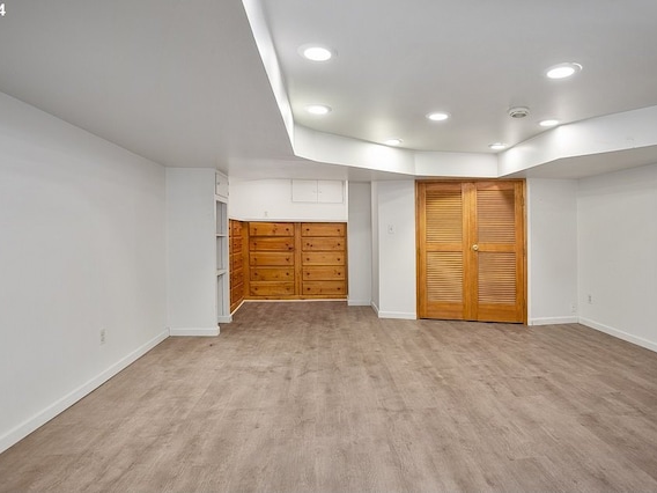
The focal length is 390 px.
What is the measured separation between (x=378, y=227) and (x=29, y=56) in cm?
444

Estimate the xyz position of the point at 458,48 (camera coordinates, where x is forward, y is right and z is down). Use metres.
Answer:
(2.19, 0.72, -1.10)

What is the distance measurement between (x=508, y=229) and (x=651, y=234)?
58.6 inches

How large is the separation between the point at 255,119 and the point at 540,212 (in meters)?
4.12

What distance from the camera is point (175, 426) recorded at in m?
2.47

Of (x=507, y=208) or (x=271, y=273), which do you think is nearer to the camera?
(x=507, y=208)

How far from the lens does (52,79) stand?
1.97m

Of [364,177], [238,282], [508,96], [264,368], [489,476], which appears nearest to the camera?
[489,476]

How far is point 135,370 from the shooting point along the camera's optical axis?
346 cm

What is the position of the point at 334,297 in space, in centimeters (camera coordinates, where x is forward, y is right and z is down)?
(742, 12, 97)

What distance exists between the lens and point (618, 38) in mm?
2107

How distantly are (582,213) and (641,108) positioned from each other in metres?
2.04

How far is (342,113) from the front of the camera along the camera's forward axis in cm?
339

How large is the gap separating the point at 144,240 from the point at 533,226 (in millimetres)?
4707

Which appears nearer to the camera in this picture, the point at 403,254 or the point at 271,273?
the point at 403,254

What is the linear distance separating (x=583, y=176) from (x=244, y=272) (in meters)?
5.44

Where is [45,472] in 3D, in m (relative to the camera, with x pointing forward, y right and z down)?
(1.97, -1.44, 1.15)

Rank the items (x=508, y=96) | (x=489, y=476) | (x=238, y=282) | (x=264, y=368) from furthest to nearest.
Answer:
(x=238, y=282), (x=264, y=368), (x=508, y=96), (x=489, y=476)

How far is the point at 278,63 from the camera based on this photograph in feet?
7.57

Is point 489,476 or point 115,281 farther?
point 115,281

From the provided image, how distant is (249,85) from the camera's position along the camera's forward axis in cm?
203

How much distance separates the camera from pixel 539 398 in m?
2.89

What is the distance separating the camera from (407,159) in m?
4.95
